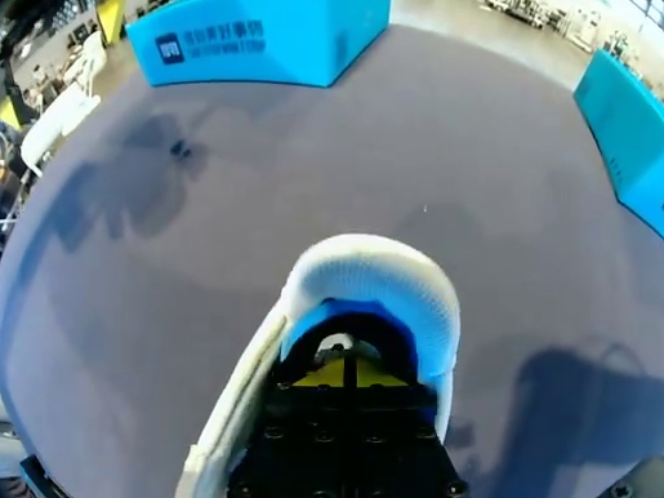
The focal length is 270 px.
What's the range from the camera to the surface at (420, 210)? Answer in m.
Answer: 0.202 m or so.
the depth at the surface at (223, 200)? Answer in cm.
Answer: It's roughly 21.6 cm from the lens.
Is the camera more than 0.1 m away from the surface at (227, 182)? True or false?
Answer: true
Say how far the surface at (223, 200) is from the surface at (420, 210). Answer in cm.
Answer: roughly 16.2 cm
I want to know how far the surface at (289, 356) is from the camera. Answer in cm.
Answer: It's roughly 9.3 cm from the lens.
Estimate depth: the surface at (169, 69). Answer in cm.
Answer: Depth: 30.7 cm.
